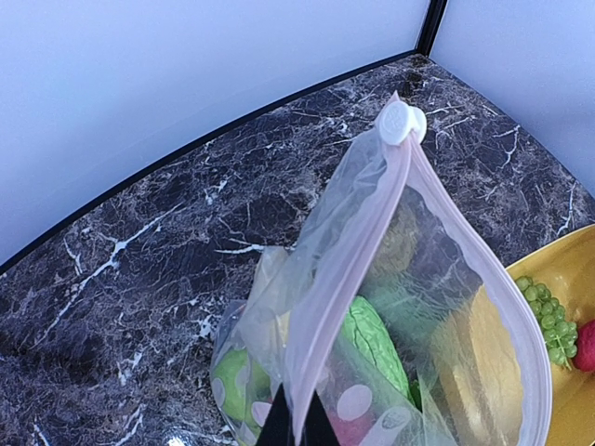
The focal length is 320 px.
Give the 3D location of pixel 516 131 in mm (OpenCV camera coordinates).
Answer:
(474, -195, 532)

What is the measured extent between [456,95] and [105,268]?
0.703m

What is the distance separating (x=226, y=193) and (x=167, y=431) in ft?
0.994

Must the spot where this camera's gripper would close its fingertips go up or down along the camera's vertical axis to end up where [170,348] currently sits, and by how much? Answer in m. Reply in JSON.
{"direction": "down", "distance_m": 0.082}

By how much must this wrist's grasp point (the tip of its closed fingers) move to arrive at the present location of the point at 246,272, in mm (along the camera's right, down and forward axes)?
(-52, 2, 274)

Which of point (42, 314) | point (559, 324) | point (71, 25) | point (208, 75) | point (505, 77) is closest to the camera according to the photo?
point (71, 25)

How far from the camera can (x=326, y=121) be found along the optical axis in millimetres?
502

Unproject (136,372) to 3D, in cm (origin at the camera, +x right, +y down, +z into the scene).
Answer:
(-16.9, 16.3, 29.9)

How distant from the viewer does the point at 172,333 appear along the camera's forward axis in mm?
325

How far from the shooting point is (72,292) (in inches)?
13.36

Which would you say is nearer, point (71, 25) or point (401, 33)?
point (71, 25)

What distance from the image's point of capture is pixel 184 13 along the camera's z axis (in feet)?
1.062

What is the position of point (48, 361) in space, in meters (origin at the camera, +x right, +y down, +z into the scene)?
(-0.298, 0.170, 0.291)

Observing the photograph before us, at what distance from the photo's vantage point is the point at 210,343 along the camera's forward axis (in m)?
0.322

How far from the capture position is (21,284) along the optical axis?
0.337 m

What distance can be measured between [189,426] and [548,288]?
1.623ft

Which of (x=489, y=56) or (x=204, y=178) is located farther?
(x=489, y=56)

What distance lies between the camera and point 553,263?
333mm

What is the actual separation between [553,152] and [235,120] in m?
0.685

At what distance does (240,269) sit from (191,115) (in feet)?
0.828

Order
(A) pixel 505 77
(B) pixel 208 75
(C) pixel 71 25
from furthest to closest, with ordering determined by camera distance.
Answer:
(A) pixel 505 77 > (B) pixel 208 75 > (C) pixel 71 25

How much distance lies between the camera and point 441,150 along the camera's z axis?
480 mm

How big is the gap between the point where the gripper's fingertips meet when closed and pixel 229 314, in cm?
26.1

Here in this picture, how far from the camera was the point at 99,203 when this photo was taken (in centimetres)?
40.9

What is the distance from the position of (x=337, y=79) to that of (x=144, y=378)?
1.959 feet

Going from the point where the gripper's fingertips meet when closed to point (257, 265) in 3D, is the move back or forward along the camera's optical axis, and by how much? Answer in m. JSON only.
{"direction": "forward", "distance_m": 0.280}

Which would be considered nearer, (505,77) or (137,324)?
(137,324)
